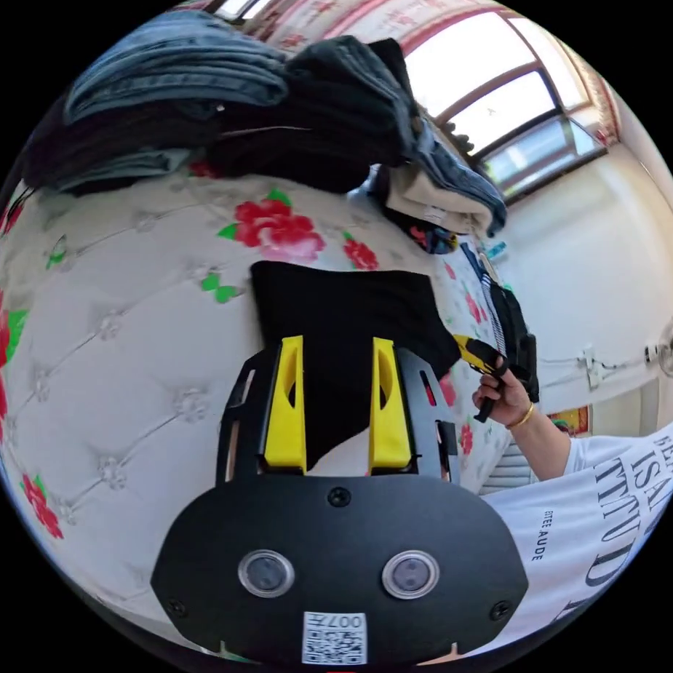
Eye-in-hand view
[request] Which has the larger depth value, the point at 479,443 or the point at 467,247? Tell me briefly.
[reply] The more distant is the point at 467,247.
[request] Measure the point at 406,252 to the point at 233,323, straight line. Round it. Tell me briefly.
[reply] Looks like 53 cm.
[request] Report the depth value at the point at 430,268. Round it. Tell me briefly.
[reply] 63 cm.
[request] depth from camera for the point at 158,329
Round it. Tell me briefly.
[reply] Maybe 18 cm.
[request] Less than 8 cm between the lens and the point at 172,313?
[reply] No
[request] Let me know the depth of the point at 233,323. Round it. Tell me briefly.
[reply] The depth is 23 cm.
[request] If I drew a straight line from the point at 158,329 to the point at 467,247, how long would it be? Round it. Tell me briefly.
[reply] Roughly 167 cm in a straight line.
